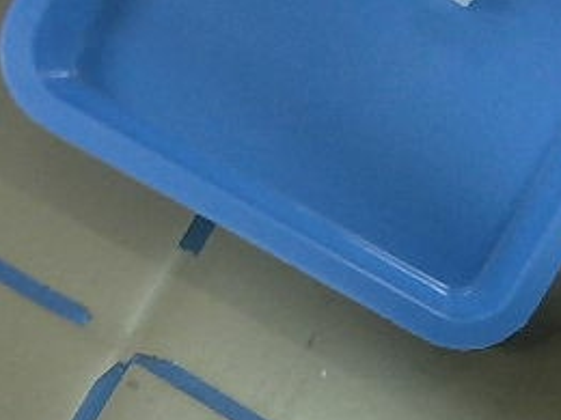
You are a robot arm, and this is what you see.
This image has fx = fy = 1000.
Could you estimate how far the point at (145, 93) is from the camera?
Roughly 0.481 m.
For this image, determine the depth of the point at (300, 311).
Roughly 0.482 m.
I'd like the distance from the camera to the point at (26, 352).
Roughly 0.491 m.
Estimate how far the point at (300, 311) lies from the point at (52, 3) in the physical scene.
Roughly 0.178 m.
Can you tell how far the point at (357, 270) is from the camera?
Roughly 0.447 m.
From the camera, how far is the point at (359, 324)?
Roughly 0.481 m.
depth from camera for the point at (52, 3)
Roughly 0.455 m.
